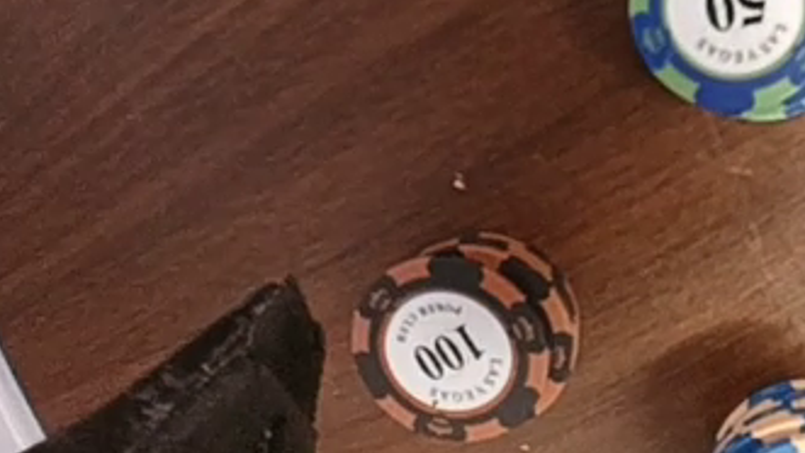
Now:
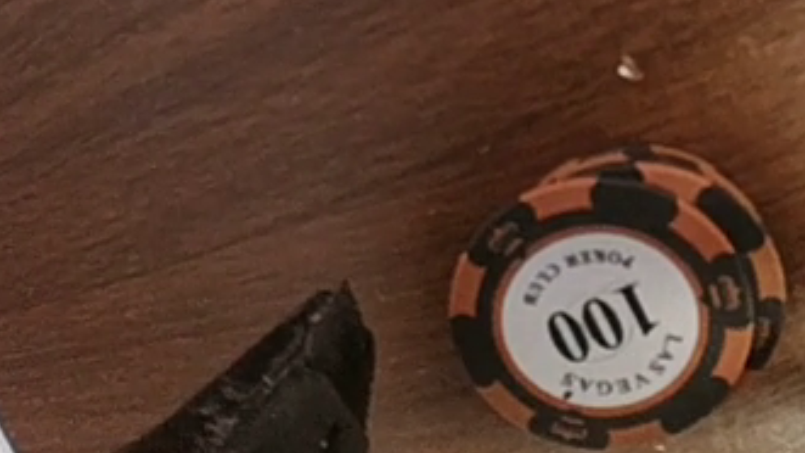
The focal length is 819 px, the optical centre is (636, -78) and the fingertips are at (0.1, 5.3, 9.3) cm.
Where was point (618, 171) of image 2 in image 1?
[447, 252]
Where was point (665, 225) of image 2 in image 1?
[477, 285]
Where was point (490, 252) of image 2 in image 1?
[371, 308]
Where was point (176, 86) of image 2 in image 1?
[174, 216]
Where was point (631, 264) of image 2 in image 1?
[460, 312]
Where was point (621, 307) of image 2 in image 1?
[459, 341]
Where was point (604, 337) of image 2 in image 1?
[451, 362]
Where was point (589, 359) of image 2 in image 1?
[444, 377]
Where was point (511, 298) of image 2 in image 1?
[389, 338]
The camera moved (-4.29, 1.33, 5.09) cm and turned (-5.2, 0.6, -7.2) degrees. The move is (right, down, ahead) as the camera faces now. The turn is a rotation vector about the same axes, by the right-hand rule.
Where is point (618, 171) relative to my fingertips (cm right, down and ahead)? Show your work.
Match in image 1: (447, 252)
Lens distortion: too large to triangulate
Depth ≈ 10.2 cm
Right of the camera = (x − centre x) × depth ÷ focal length = (618 − 636) × 10.2 ÷ 819 = -0.2 cm
Down from the camera = (y − centre y) × depth ÷ focal length = (171 − (-78)) × 10.2 ÷ 819 = 3.1 cm
Offset = (right, down, depth) − fingertips = (-0.2, 3.1, 10.2) − (0.1, 5.3, 9.3) = (-0.3, -2.2, 0.9) cm
Would closing now pinch that exact spot? no
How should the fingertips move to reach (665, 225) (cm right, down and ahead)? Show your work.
Match in image 1: (477, 285)
Lens distortion: too large to triangulate
Depth ≈ 9.8 cm
Right of the camera ≈ 0.4 cm
Down from the camera ≈ 3.8 cm
Offset = (right, down, depth) − fingertips = (0.4, 3.8, 9.8) − (0.1, 5.3, 9.3) = (0.3, -1.5, 0.5) cm
Would closing now pinch that exact spot? maybe
